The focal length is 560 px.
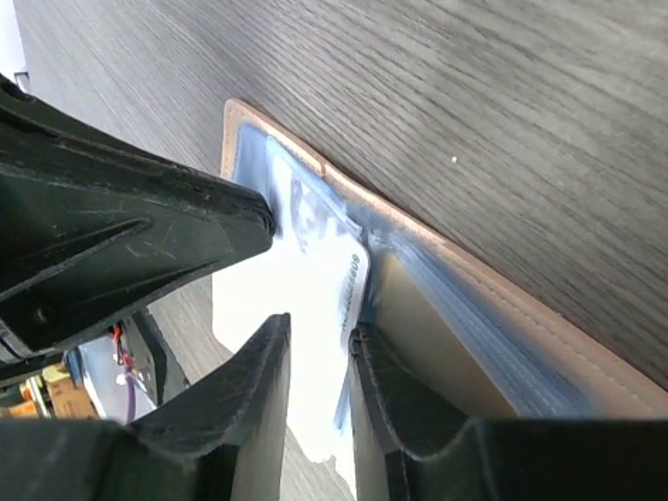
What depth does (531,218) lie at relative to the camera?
0.336 feet

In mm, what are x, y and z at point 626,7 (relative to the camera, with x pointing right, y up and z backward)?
(41, 34, -79)

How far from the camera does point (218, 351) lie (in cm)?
28.3

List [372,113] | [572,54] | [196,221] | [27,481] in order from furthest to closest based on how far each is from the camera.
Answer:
1. [196,221]
2. [372,113]
3. [572,54]
4. [27,481]

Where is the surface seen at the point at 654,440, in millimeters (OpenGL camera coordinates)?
(20, -12, -34)

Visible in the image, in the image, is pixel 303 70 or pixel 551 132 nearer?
pixel 551 132

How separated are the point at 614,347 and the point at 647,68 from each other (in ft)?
0.150

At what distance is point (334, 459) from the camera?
20.0cm

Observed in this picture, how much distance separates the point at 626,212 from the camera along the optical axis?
0.087m

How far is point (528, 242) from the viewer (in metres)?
0.104

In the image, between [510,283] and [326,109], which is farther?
[326,109]

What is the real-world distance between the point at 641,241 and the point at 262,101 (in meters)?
0.120

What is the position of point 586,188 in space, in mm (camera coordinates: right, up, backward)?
(42, 10, -92)

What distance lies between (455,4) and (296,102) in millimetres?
63

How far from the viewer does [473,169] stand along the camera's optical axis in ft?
0.363

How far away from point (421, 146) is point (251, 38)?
2.99 inches

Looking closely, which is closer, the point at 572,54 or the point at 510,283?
the point at 572,54

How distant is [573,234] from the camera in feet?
0.315

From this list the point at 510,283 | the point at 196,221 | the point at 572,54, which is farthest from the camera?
the point at 196,221

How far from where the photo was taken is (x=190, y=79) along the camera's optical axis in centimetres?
21.4

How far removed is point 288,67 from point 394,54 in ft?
0.148

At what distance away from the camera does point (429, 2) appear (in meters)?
0.108

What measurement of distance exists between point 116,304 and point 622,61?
14.5cm
